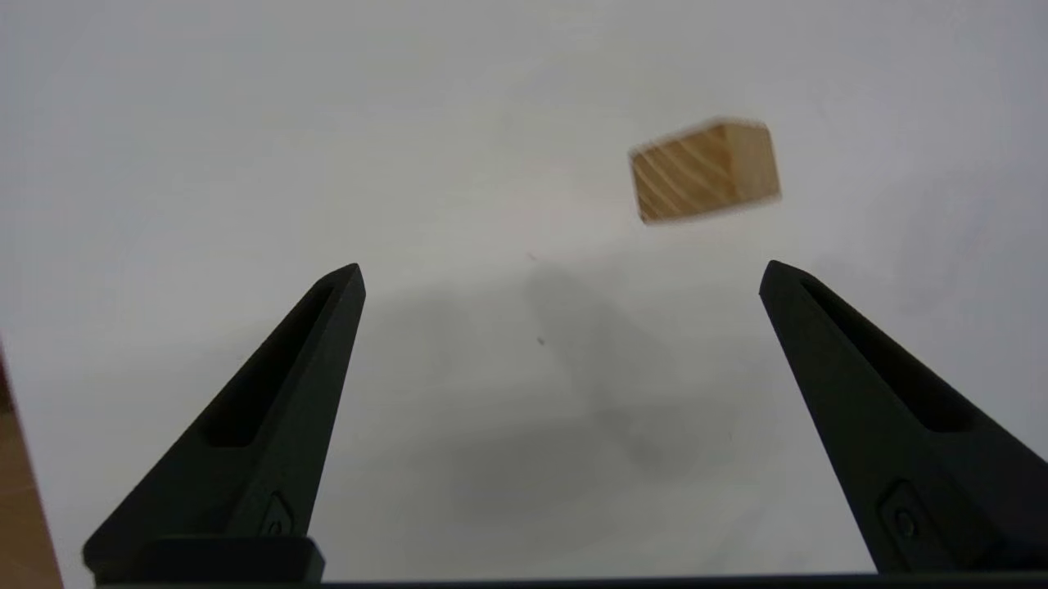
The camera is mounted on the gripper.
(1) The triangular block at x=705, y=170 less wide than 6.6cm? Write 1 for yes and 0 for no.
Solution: 1
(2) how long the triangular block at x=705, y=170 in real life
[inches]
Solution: ~1.9in.
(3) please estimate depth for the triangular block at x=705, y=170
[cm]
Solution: ~16.4cm.
